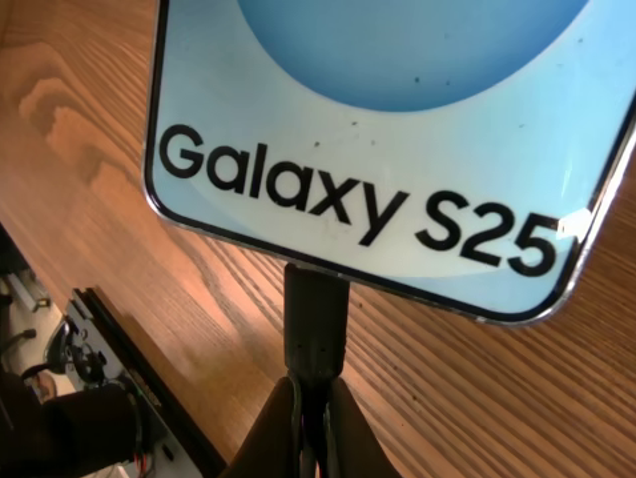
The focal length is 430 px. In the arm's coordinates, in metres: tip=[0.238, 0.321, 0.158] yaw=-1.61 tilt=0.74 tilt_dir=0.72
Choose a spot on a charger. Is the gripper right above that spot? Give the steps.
Charger: pixel (317, 320)
Going straight down, the gripper lands at: (475, 323)
Error right in the image ≈ 0.007 m, ignoring height (the point only appears left of the landing spot because of the viewpoint)
Error up in the image ≈ 0.018 m
Image right, in the arm's axes = (cos(yaw), sin(yaw)) = (cos(-1.61), sin(-1.61)) = (-0.039, -0.999)
Image up, in the arm's axes = (-sin(yaw), cos(yaw)) = (0.999, -0.039)
Move = error right × image right + error up × image up = 0.007 × (-0.039, -0.999) + 0.018 × (0.999, -0.039) = (0.018, -0.008) m
Goal = tip + move = (0.238, 0.321) + (0.018, -0.008) = (0.256, 0.313) m
Distance to move = √(0.018² + (-0.008)²) = 0.01970 m
Lined up (within 0.02 m)? 0.01970 < 0.02, so yes
